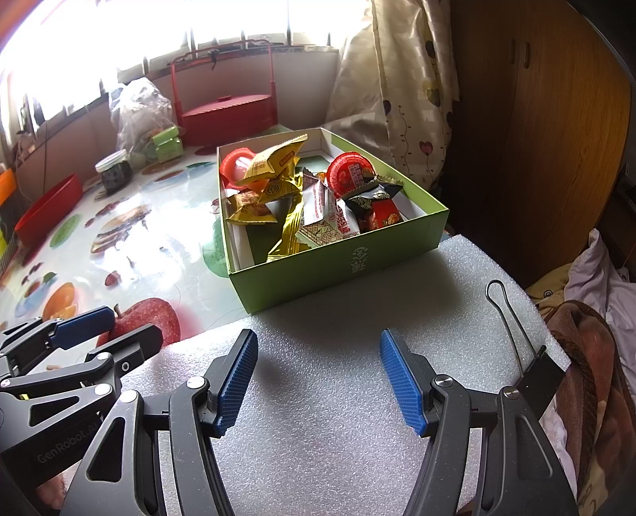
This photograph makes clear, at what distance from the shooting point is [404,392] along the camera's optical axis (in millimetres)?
78

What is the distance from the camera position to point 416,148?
535 millimetres

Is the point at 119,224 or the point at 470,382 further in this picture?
the point at 119,224

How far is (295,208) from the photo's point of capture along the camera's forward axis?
177 millimetres

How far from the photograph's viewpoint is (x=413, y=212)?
185 millimetres

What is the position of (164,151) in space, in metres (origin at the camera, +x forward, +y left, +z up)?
(0.342, 0.275, 0.214)

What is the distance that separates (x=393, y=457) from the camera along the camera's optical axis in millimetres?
82

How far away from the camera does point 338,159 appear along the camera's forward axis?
19.4 centimetres

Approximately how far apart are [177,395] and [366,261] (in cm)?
12.3

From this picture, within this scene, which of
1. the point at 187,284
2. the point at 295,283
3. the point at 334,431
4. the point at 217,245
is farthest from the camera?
the point at 217,245

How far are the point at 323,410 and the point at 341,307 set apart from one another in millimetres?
61

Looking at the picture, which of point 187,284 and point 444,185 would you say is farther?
point 444,185

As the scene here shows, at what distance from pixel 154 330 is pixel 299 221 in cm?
11.6

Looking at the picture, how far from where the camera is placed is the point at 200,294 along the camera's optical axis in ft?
0.511

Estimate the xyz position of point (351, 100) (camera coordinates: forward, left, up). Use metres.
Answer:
(0.605, -0.105, 0.512)

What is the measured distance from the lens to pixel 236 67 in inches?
18.36

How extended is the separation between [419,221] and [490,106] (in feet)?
2.404

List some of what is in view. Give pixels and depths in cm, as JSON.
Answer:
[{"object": "green box", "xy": [342, 258], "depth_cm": 13.8}, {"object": "white foam sheet", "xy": [338, 397], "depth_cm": 10.5}, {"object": "snacks", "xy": [314, 199], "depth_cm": 15.5}]
